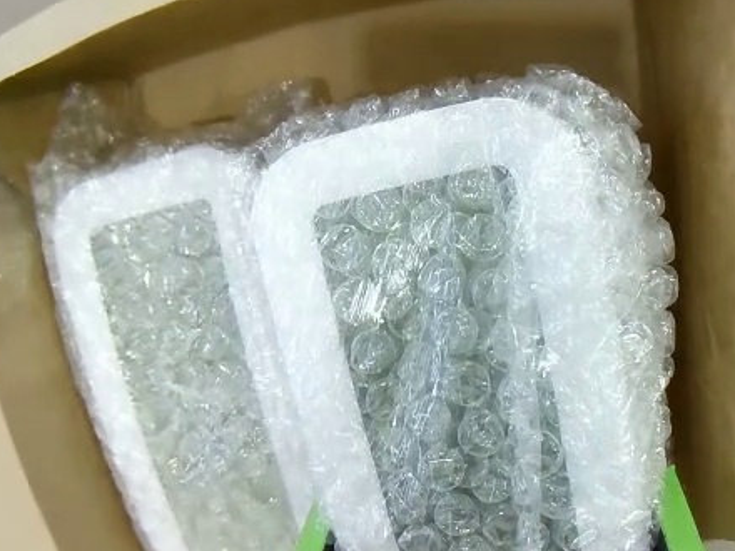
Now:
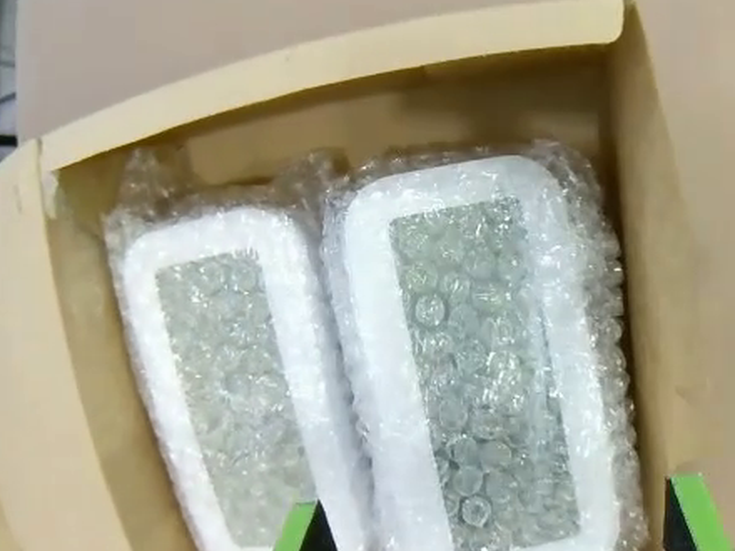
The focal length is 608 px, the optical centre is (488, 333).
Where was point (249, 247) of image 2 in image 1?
[201, 198]
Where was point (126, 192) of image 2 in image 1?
[59, 137]
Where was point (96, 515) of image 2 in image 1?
[29, 533]
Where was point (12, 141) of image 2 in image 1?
out of view
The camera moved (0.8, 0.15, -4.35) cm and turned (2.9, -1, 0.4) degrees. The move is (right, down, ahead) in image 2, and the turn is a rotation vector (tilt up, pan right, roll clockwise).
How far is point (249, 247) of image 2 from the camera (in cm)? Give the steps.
In image 1: (201, 198)
Lens distortion: too large to triangulate
Estimated depth: about 17.7 cm
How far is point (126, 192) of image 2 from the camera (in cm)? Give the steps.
In image 1: (59, 137)
Lens distortion: too large to triangulate
Estimated depth: about 18.4 cm
